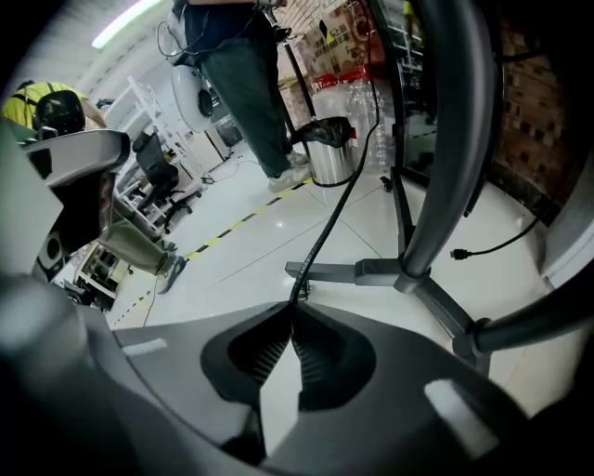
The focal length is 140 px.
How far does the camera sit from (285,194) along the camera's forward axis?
825 mm

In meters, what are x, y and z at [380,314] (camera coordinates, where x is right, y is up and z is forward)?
(0.218, -0.208, 0.302)

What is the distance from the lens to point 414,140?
1.236 ft

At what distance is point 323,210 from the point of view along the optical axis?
2.021ft

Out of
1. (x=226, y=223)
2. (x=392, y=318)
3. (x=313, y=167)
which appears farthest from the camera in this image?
(x=226, y=223)

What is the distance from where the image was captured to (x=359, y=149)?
1.964 feet

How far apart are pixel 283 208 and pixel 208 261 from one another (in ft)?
1.617

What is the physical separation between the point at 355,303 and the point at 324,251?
19.5 centimetres

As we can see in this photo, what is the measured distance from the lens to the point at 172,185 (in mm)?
1310

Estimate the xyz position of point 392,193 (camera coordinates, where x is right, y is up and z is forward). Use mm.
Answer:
(412, 177, 525)

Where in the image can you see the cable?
[329, 224]

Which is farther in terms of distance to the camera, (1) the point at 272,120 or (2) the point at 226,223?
(2) the point at 226,223

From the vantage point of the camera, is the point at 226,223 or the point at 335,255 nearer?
the point at 335,255

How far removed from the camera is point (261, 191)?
3.227ft

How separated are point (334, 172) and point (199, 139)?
3.616 m

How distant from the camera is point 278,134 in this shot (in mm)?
656

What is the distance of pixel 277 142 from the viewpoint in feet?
2.203

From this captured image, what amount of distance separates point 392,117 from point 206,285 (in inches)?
43.57
